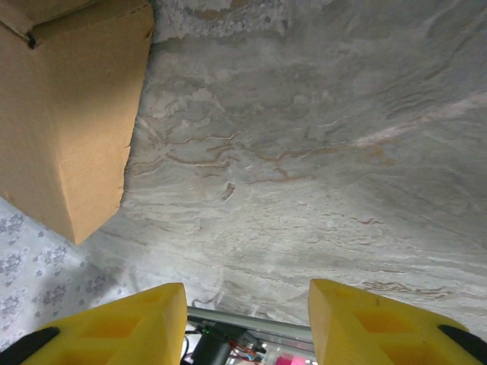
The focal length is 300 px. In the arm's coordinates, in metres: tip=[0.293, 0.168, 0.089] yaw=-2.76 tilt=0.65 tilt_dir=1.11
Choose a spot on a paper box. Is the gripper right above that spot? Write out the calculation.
Paper box: pixel (68, 128)
Going straight down, the gripper lands at: (327, 148)
Error right in the image ≈ -0.112 m
Error up in the image ≈ 0.006 m
Image right, in the arm's axes = (cos(yaw), sin(yaw)) = (cos(-2.76), sin(-2.76)) = (-0.928, -0.372)
Image up, in the arm's axes = (-sin(yaw), cos(yaw)) = (0.372, -0.928)
Move = error right · image right + error up · image up = -0.112 · (-0.928, -0.372) + 0.006 · (0.372, -0.928) = (0.106, 0.036) m
Goal = tip + move = (0.293, 0.168) + (0.106, 0.036) = (0.399, 0.204) m
Distance to move = √(0.106² + 0.036²) = 0.112 m
Lined up (within 0.02 m)? 0.112 ≥ 0.02, so no
